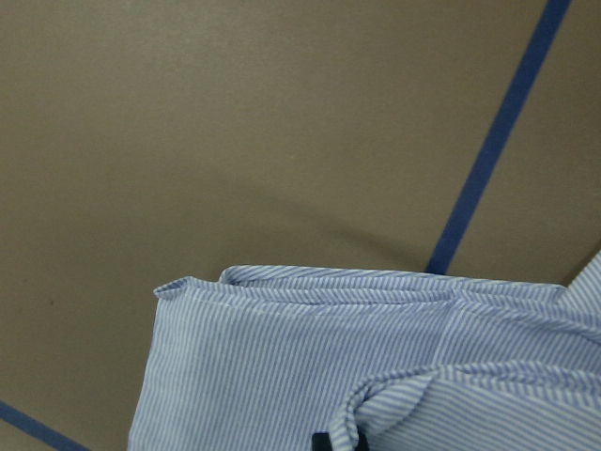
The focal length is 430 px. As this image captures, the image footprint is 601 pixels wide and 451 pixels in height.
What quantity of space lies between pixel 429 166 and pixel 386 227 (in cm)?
3.6

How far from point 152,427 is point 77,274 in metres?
0.09

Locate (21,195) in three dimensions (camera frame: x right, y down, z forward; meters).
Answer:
(-0.162, -0.016, 0.251)

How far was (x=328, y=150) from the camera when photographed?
220mm

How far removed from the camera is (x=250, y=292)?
0.22 metres

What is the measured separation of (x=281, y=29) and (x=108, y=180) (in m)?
0.12

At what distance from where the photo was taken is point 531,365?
0.20 m

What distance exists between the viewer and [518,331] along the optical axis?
0.687ft

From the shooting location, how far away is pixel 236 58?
0.23m

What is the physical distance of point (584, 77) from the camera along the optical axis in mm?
209

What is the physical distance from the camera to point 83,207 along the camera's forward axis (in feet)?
0.80

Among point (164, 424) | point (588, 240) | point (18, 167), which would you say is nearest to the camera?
point (588, 240)

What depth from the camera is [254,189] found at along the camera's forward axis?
0.23 meters

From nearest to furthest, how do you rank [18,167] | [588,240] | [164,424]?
1. [588,240]
2. [164,424]
3. [18,167]

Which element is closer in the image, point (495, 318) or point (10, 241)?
point (495, 318)

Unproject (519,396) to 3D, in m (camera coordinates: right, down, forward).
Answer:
(0.095, 0.075, 0.188)

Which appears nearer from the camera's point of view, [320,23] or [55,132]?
[320,23]

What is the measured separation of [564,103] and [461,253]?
0.09 meters

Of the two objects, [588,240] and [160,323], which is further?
[160,323]

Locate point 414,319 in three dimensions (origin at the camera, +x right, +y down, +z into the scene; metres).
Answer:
(0.056, 0.047, 0.215)

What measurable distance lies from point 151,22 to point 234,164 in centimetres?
9.0

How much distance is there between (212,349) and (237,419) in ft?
0.13

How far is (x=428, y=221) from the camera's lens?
0.700ft
